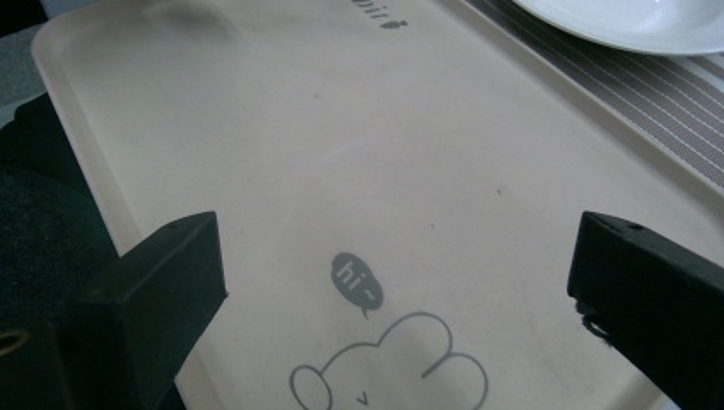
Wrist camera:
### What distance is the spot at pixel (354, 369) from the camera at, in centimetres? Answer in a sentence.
The distance between the lens and the spot at pixel (354, 369) is 16.0 centimetres.

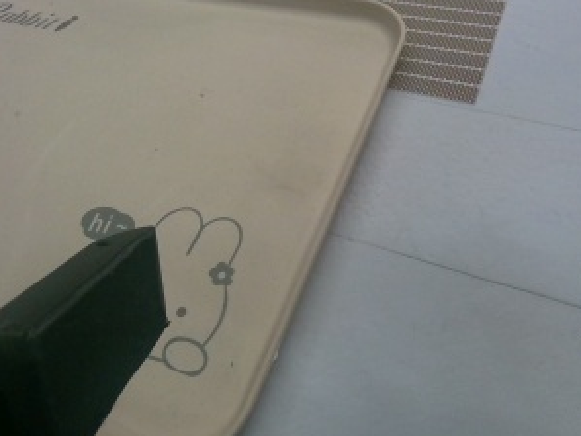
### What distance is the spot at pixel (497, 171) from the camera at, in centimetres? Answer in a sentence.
The distance between the lens and the spot at pixel (497, 171) is 19.7 centimetres.

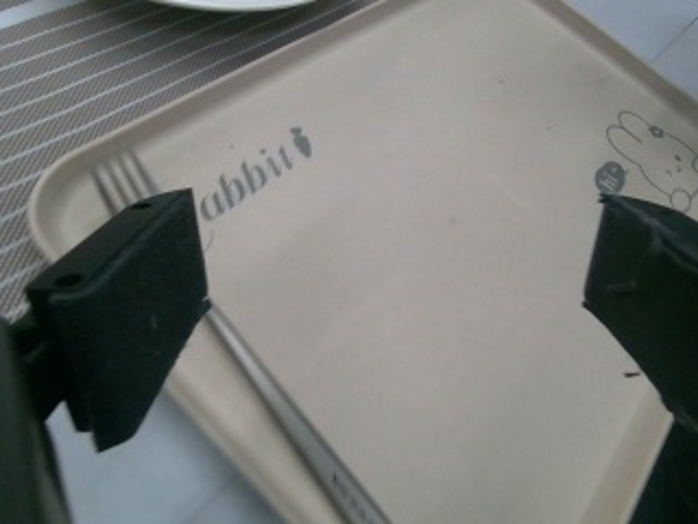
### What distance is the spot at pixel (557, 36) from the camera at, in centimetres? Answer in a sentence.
The distance between the lens and the spot at pixel (557, 36) is 34.8 centimetres.

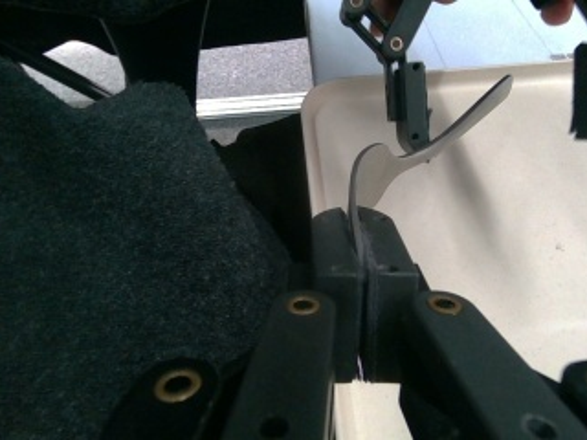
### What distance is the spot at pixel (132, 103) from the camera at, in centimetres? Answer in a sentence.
The distance between the lens and the spot at pixel (132, 103) is 24.9 centimetres.

